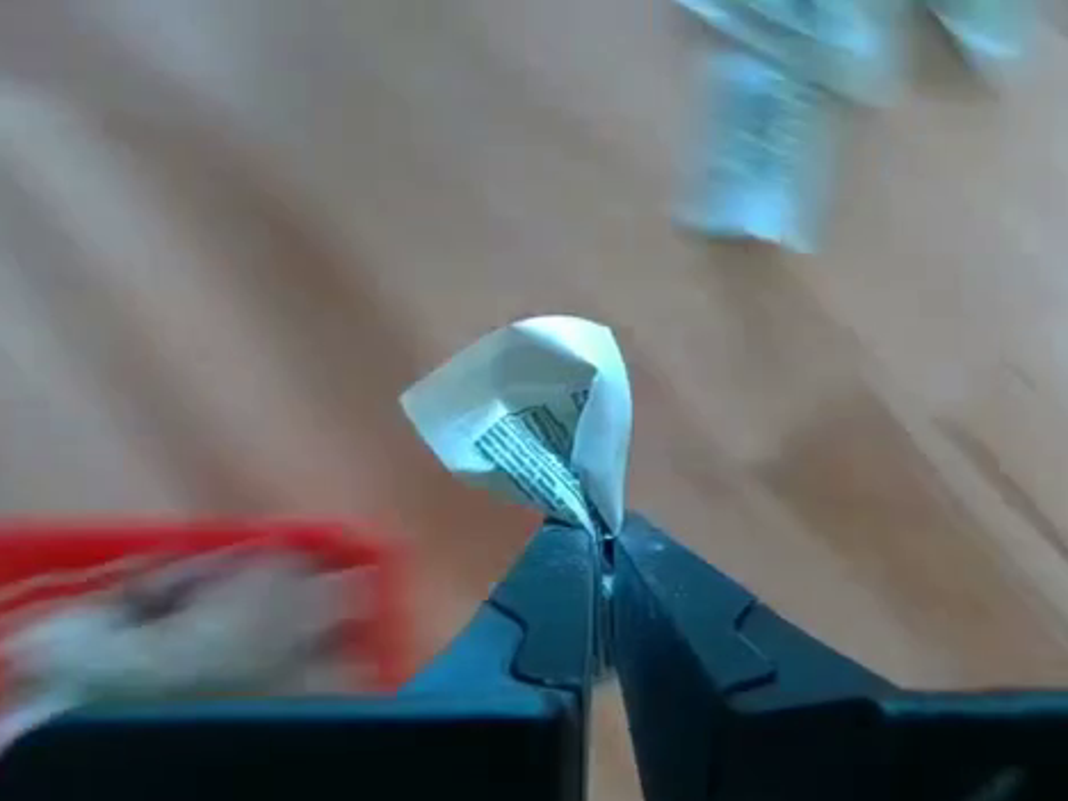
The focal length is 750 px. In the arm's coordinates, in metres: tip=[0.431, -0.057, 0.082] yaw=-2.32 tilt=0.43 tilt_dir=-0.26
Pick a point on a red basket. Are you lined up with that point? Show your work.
Red basket: at (14, 567)
Where the gripper would land: (647, 488)
Error right in the picture: about -0.141 m
Error up in the picture: about -0.017 m
Picture right, in the arm's axes = (cos(yaw), sin(yaw)) = (cos(-2.32), sin(-2.32)) = (-0.681, -0.732)
Picture up, in the arm's axes = (-sin(yaw), cos(yaw)) = (0.732, -0.681)
Move = error right * picture right + error up * picture up = -0.141 * (-0.681, -0.732) + (-0.017) * (0.732, -0.681) = (0.084, 0.115) m
Goal = tip + move = (0.431, -0.057) + (0.084, 0.115) = (0.515, 0.058) m
Length of the move = sqrt(0.084^2 + 0.115^2) = 0.142 m
Lined up (within 0.02 m)? 0.142 >= 0.02, so no
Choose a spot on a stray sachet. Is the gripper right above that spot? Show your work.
Stray sachet: at (765, 147)
Where the gripper would land: (647, 488)
Error right in the picture: about 0.030 m
Error up in the picture: about 0.087 m
Picture right, in the arm's axes = (cos(yaw), sin(yaw)) = (cos(-2.32), sin(-2.32)) = (-0.681, -0.732)
Picture up, in the arm's axes = (-sin(yaw), cos(yaw)) = (0.732, -0.681)
Move = error right * picture right + error up * picture up = 0.030 * (-0.681, -0.732) + 0.087 * (0.732, -0.681) = (0.043, -0.081) m
Goal = tip + move = (0.431, -0.057) + (0.043, -0.081) = (0.474, -0.138) m
Length of the move = sqrt(0.043^2 + (-0.081)^2) = 0.092 m
Lined up (within 0.02 m)? 0.092 >= 0.02, so no
